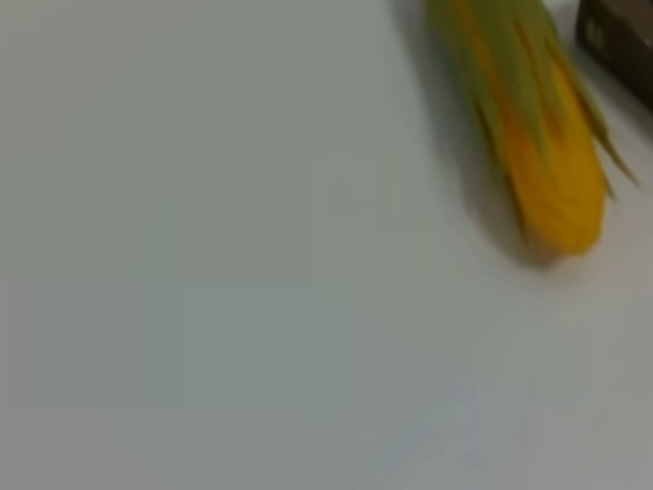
- Based on this photo, what's the distance between the corn cob at pixel (517, 79) and point (238, 338)? Reply in plain English.
- The distance of the corn cob at pixel (517, 79) from point (238, 338) is about 0.169 m.
- Based on this photo, what's the distance between point (648, 28) and point (402, 387)? Reply in plain English.
- The distance of point (648, 28) from point (402, 387) is about 0.208 m.
- Based on this photo, what's the distance between point (0, 477) and point (576, 276)? Reply in plain English.
- The distance of point (0, 477) from point (576, 276) is about 0.255 m.
- Based on this photo, what's the distance between point (133, 268) and point (531, 319)? Reply in plain English.
- The distance of point (133, 268) from point (531, 319) is about 0.175 m.
